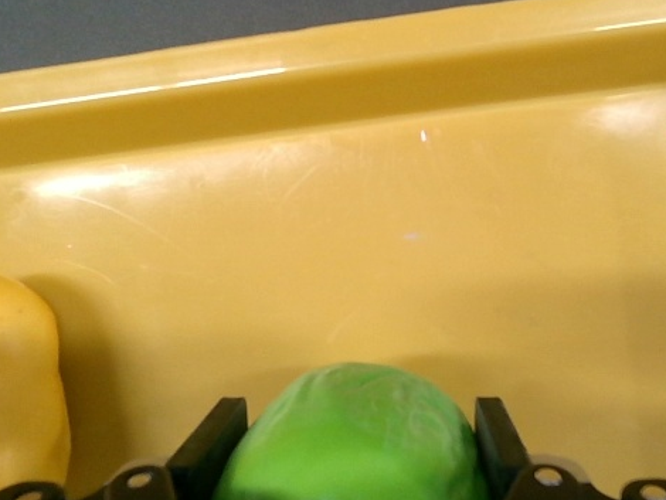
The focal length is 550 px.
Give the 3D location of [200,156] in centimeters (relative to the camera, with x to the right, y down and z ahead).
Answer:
(-4.6, -3.3, 19.7)

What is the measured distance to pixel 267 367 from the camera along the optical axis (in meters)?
0.197

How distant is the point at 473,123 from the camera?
0.602 feet

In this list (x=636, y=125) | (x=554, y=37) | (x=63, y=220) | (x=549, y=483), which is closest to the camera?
(x=549, y=483)

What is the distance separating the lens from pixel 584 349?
0.597 ft

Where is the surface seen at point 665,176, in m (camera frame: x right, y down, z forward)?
(0.113, -0.025, 0.175)

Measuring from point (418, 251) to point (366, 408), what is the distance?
72mm

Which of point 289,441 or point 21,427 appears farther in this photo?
point 21,427

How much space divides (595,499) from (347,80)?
131mm

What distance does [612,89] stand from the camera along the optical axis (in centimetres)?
17.6

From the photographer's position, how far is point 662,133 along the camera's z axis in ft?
0.573

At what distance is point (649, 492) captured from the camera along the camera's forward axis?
99 millimetres

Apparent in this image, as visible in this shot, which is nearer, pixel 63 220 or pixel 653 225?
pixel 653 225

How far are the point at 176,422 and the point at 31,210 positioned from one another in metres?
0.092

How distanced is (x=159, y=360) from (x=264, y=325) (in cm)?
4.0

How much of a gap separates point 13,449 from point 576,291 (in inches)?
6.94

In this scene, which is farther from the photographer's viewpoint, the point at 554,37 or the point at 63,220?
the point at 63,220

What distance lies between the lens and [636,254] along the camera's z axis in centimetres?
17.8

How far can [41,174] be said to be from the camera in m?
0.205

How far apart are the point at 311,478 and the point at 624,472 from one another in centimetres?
12.7

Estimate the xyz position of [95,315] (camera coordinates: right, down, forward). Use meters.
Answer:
(-0.084, 0.023, 0.204)

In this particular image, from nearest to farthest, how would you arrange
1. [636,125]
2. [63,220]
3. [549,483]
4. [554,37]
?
[549,483] < [554,37] < [636,125] < [63,220]

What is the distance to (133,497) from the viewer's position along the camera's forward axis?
11.2 centimetres
